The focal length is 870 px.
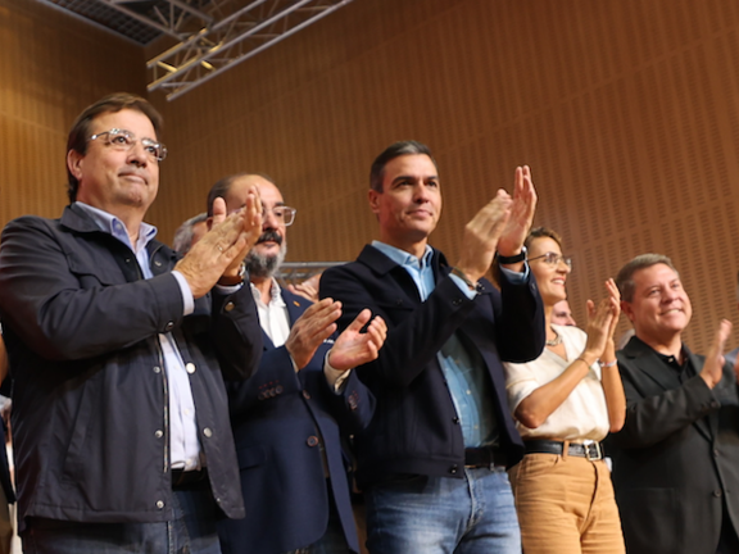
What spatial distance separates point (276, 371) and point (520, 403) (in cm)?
80

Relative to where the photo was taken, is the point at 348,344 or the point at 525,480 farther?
the point at 525,480

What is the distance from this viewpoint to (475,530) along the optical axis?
2.20m

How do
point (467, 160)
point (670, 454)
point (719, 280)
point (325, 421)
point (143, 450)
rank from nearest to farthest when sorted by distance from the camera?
point (143, 450)
point (325, 421)
point (670, 454)
point (719, 280)
point (467, 160)

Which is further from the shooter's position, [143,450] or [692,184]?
[692,184]

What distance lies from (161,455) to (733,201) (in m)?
5.09

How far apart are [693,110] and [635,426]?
12.1ft

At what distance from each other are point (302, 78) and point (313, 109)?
1.24ft

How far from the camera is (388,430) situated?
222cm

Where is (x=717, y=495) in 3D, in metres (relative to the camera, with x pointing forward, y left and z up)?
(2.99, -1.20, -0.75)

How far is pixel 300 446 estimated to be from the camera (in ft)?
6.73

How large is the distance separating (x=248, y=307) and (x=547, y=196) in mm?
5029

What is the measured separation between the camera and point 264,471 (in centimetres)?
203

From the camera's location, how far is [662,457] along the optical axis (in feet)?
10.1

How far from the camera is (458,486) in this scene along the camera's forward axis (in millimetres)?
2187

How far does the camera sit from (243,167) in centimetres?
851

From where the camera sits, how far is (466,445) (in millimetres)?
2251

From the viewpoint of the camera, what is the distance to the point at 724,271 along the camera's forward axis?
5777mm

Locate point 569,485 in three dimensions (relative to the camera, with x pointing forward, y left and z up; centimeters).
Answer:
(255, -59, -61)

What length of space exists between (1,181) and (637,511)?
6227 mm

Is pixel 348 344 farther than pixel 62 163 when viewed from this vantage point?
No

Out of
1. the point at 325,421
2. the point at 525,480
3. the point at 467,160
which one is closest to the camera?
the point at 325,421

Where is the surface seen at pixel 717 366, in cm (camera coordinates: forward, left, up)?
(317, -127, -33)
